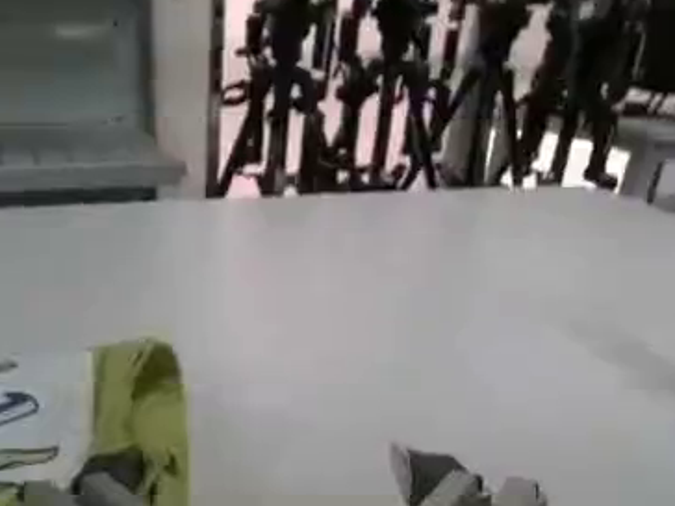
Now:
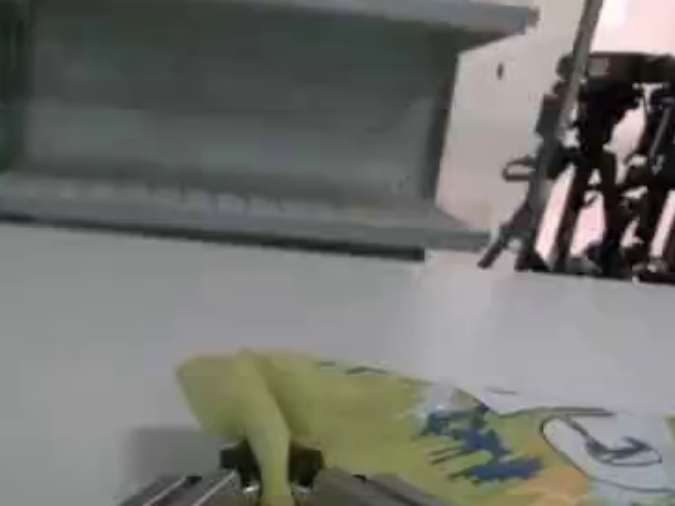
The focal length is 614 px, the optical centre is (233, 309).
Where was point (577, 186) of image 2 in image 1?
[279, 105]
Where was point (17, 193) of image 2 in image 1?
out of view
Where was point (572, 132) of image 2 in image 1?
[267, 51]
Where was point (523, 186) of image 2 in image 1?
[242, 109]
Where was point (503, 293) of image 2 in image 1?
[83, 230]
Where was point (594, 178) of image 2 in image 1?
[294, 96]
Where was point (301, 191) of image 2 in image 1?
[0, 139]
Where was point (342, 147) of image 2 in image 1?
[47, 86]
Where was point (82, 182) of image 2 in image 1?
out of view
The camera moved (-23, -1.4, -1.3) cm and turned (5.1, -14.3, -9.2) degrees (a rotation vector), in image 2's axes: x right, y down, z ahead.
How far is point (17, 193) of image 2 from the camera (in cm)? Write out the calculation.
In image 1: out of view, so can't triangulate
Estimated depth ≈ 101.8 cm
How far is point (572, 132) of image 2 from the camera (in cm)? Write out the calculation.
In image 1: (267, 51)
Lens distortion: small
Corrected for the turn = (267, 51) rotated by (-5.1, 14.3, 9.2) degrees = (460, 123)
Parallax in x = 460 - 572 = -112 px
Pixels from centre = 460 - 233 = 227 px
Depth = (focal length × move right - pixels from centre × move ahead) / parallax = (614 × (-23) - 227 × (-1.3)) / (-112) = (-14122 - (-295.1)) / (-112) = -13826.9 / (-112) = 123.5 cm
